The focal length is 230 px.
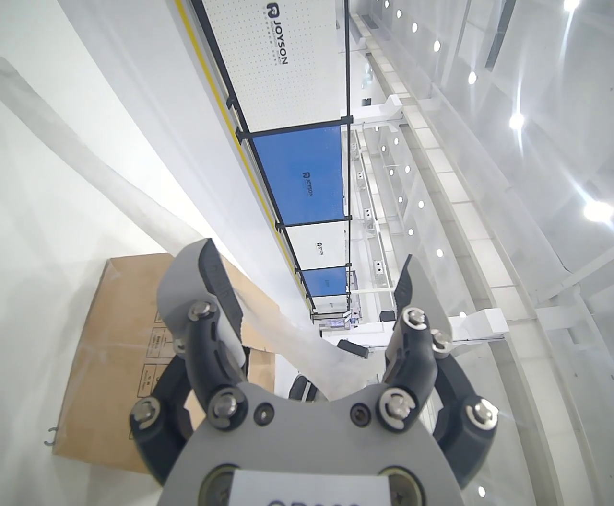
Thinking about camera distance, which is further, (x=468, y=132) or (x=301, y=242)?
(x=468, y=132)

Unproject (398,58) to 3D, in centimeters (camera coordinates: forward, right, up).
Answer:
(630.6, 246.1, 562.3)

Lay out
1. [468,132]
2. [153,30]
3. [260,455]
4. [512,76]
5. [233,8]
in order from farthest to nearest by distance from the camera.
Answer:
[468,132] → [512,76] → [233,8] → [153,30] → [260,455]

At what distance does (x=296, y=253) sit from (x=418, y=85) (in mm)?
5821

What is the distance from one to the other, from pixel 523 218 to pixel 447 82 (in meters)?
3.706

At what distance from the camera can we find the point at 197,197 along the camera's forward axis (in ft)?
5.228

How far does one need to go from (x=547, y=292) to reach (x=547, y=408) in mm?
2058

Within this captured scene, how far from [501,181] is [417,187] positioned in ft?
6.988

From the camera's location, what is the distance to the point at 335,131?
2.314 metres

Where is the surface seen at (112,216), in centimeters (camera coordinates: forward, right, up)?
(32.1, -29.3, 5.4)

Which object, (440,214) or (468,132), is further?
(440,214)

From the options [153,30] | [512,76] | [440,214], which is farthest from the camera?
[440,214]

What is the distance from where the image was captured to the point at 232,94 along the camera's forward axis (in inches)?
78.73

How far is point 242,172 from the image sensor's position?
2373mm

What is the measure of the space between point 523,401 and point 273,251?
5.255 meters

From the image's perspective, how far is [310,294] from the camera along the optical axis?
17.269ft

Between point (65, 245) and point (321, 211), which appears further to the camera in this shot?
point (321, 211)

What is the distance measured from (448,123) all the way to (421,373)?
7.194 metres

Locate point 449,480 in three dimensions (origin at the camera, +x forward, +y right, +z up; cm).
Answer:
(4.6, 3.0, -5.0)

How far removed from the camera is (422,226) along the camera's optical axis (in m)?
6.298

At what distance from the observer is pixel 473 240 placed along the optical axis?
4.987 meters

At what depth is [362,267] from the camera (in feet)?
22.707

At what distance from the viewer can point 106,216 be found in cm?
31.2
